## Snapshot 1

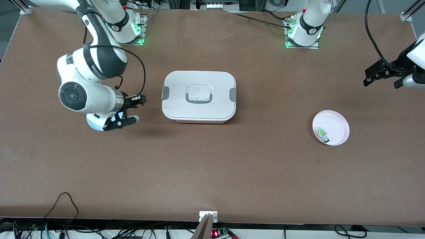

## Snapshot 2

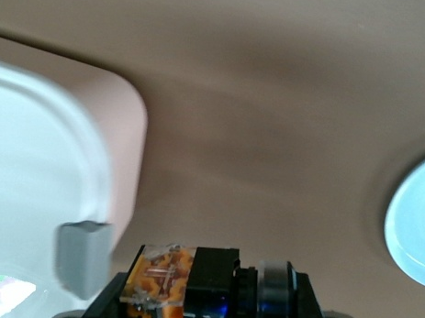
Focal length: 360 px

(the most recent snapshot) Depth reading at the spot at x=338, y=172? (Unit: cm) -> 35.7 cm
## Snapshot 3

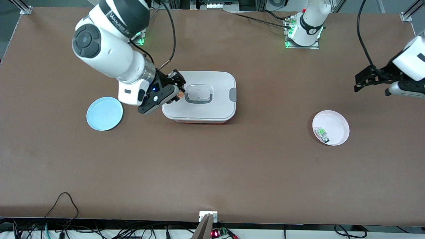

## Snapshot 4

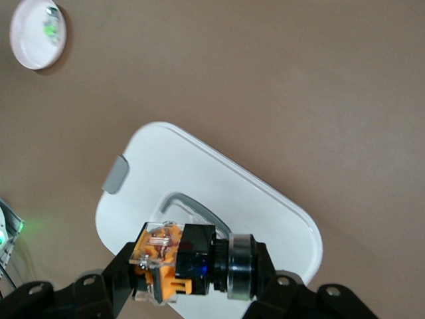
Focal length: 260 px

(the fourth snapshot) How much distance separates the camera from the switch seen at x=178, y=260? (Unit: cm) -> 12.8 cm
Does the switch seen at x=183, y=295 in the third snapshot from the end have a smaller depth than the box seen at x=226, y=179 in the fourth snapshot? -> Yes
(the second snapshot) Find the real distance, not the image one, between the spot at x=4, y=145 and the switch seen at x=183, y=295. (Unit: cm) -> 16.5 cm
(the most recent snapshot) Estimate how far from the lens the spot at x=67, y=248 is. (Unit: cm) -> 67.5 cm
